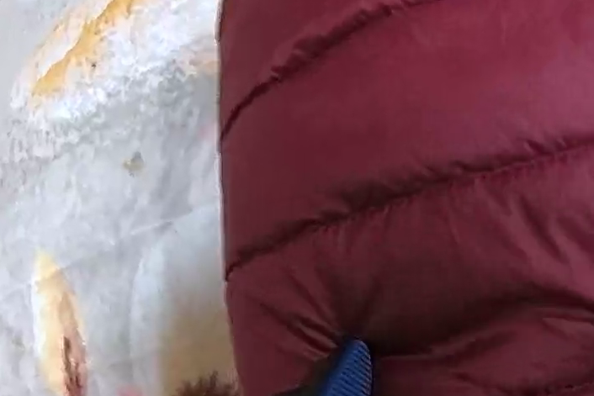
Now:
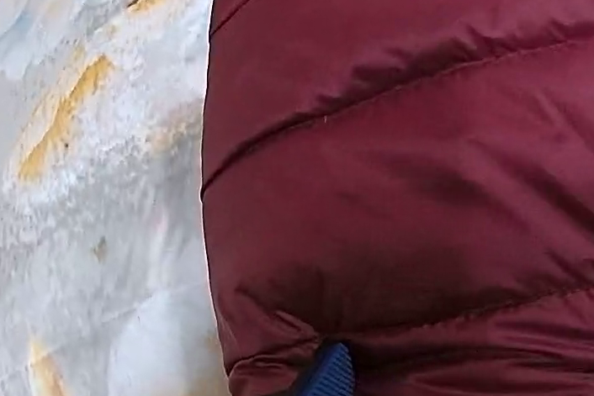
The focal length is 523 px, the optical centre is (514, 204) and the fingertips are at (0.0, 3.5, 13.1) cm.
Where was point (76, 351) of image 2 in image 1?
[95, 265]
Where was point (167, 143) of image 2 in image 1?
[215, 68]
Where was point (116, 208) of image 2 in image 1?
[154, 125]
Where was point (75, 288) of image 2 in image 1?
[99, 202]
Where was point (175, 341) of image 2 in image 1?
[218, 253]
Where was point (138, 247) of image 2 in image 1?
[179, 162]
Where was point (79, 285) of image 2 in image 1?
[105, 198]
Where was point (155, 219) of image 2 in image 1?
[200, 135]
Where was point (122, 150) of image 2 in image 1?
[162, 72]
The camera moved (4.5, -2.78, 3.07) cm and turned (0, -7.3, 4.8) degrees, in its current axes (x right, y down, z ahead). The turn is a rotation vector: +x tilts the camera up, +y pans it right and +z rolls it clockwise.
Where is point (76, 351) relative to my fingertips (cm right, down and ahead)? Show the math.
In image 1: (95, 265)
Lens distortion: too large to triangulate
Estimated depth: about 18.3 cm
Right of the camera: about -21.8 cm
Down from the camera: about 7.3 cm
Offset = (right, down, depth) - fingertips = (-21.8, 7.3, 18.3) - (0.0, 3.5, 13.1) = (-21.8, 3.8, 5.2) cm
If I closed now, would that point be between the fingertips? no
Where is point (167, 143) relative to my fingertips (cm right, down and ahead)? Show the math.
In image 1: (215, 68)
Lens distortion: too large to triangulate
Estimated depth: about 22.0 cm
Right of the camera: about -17.5 cm
Down from the camera: about -3.1 cm
Offset = (right, down, depth) - fingertips = (-17.5, -3.1, 22.0) - (0.0, 3.5, 13.1) = (-17.5, -6.6, 8.9) cm
If I closed now, would that point be between the fingertips? no
